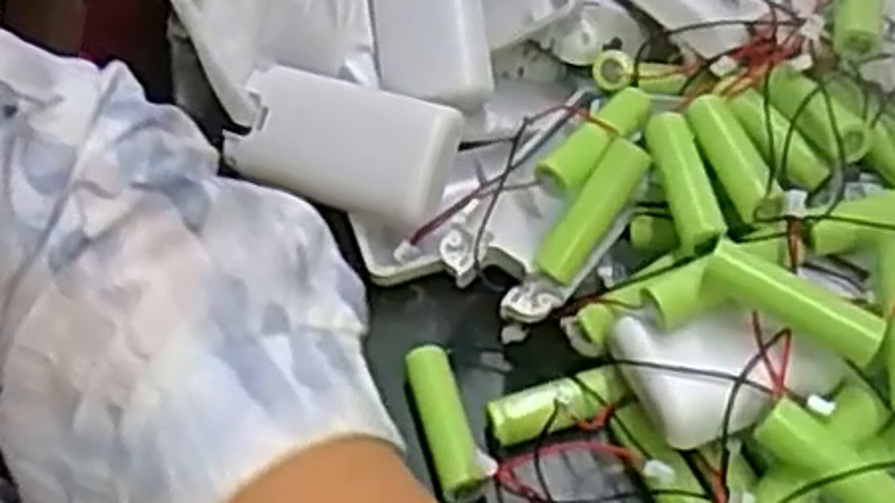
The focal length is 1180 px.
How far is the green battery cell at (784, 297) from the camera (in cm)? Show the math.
Opposite edges: (706, 256), (882, 347)
Real size ~ 5.5 cm
Size in pixels = sqrt((882 - 706)**2 + (347 - 256)**2) = 198 px
Distance = focal length * real size / size in pixels = 1180 * 5.5 / 198 = 32.8 cm
